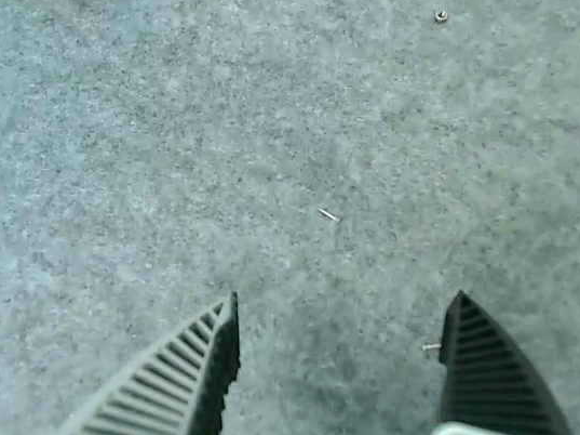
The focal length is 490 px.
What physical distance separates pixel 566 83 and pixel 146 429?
17.2 cm

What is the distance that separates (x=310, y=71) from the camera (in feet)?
0.566

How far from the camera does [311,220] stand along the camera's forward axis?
15.9 centimetres

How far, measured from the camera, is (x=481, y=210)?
0.161 metres

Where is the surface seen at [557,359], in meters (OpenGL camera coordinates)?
(0.082, -0.043, -0.149)

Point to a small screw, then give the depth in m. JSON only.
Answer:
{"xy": [441, 15], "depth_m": 0.179}

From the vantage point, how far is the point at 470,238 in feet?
0.520

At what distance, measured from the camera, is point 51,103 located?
17.3cm

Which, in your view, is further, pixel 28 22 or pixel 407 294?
pixel 28 22

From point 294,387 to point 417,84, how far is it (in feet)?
0.363

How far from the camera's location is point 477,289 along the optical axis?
15.7 centimetres

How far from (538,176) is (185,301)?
12.4cm

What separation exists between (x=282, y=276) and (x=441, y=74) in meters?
0.091

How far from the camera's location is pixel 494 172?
165 millimetres

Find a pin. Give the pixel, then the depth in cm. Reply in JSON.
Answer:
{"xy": [329, 214], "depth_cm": 15.9}

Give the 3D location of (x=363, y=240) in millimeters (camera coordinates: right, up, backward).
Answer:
(24, -8, -158)

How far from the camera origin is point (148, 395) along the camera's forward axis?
3.46 inches

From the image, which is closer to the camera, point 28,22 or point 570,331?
point 570,331
